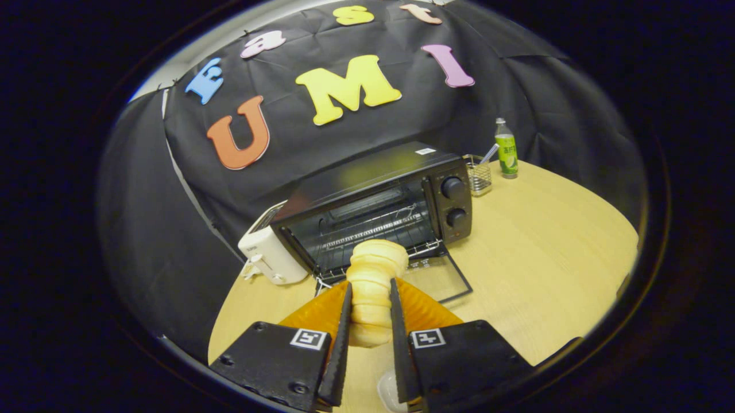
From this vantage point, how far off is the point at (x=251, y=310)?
32 centimetres.
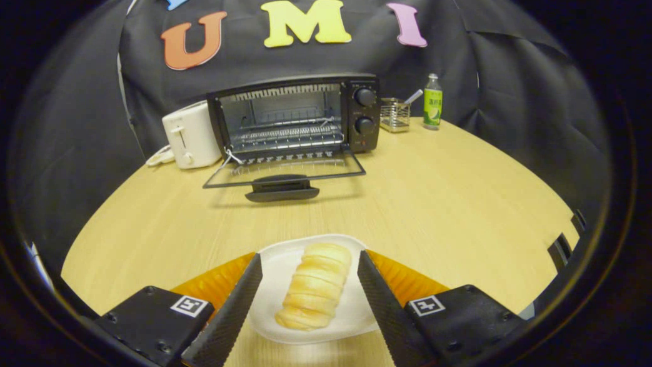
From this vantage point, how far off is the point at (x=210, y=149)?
41 centimetres.
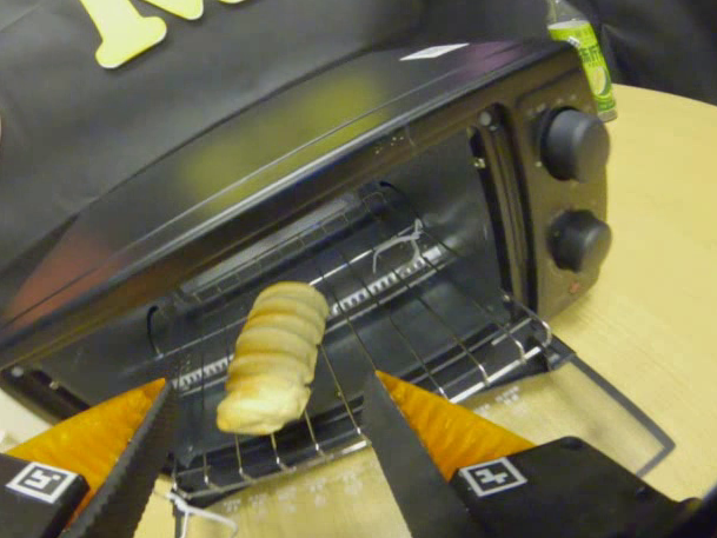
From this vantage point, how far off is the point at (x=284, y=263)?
34 centimetres.
